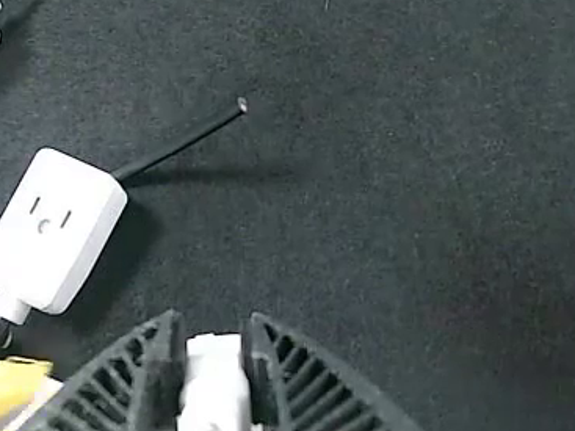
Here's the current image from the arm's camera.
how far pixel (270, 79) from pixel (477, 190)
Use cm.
Close to 8.3 centimeters.

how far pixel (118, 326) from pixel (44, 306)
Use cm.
Close to 2.5 centimeters.

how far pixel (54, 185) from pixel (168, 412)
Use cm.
Close to 13.3 centimeters.

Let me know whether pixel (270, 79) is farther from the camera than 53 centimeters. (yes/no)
no

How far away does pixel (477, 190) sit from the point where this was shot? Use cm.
23.3 centimeters or so.

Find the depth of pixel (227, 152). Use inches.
Looks like 9.9 inches.

